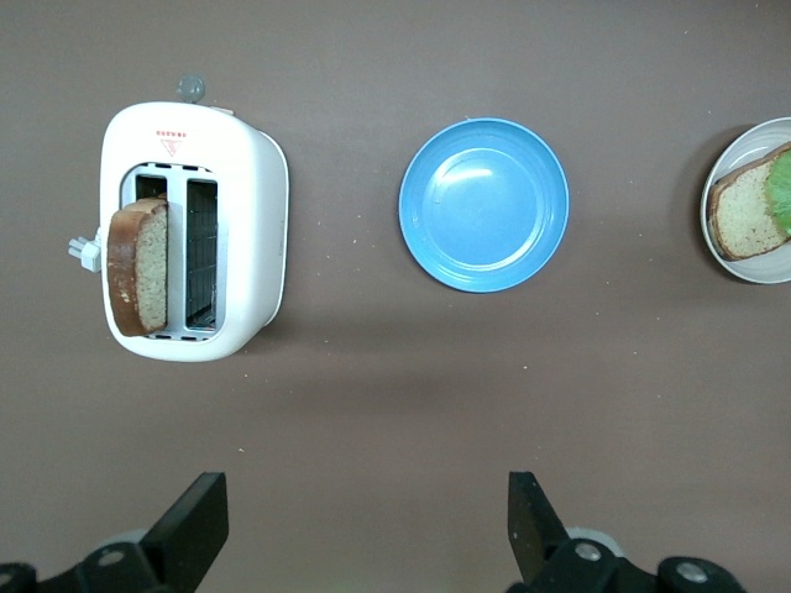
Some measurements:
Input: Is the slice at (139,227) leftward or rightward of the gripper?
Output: Left.
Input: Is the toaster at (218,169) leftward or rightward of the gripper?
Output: Left.
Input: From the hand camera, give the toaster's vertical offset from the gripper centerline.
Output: 15.1 cm up.
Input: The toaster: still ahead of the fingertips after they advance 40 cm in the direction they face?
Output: No.
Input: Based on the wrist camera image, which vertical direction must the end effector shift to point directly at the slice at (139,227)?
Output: Up.
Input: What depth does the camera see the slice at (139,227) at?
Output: 34.8 cm.
